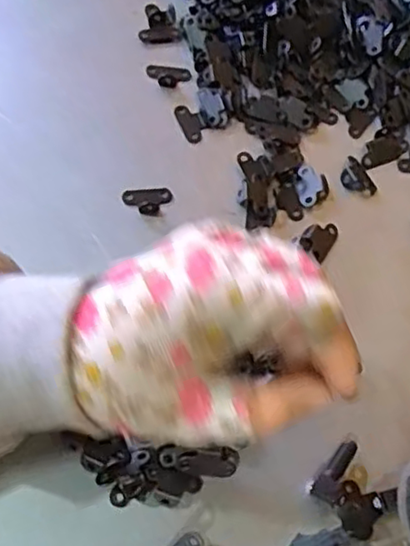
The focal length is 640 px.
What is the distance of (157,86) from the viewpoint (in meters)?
0.435

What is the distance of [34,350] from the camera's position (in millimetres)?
235

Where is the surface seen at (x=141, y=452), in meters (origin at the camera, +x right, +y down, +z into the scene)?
(-0.032, 0.090, 0.312)

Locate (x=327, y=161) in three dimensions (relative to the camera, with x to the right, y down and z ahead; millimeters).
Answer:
(77, -69, 410)

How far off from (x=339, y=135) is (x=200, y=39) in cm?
11.2

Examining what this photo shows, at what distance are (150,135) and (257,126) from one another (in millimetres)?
68

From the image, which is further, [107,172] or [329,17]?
[329,17]

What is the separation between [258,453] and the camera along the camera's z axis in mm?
318

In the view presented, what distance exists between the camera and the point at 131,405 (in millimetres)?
229

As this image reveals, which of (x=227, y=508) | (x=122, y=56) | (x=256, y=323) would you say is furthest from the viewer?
(x=122, y=56)

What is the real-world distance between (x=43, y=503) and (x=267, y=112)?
0.899 ft

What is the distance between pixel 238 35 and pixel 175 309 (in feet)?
0.923

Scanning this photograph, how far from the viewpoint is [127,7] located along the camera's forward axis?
1.514 ft

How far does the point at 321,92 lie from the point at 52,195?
188 mm

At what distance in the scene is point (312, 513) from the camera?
1.017ft

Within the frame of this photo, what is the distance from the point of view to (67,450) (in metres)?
0.310

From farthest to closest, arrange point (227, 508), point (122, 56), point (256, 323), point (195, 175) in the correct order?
point (122, 56) → point (195, 175) → point (227, 508) → point (256, 323)

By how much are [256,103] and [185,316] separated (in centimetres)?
24.3

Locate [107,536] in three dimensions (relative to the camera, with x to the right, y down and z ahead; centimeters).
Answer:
(-4.7, 12.8, 29.8)

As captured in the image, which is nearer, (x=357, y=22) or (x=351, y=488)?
(x=351, y=488)

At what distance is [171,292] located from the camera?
0.724ft

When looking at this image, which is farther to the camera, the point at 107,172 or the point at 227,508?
the point at 107,172

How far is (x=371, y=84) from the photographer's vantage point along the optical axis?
1.442 feet
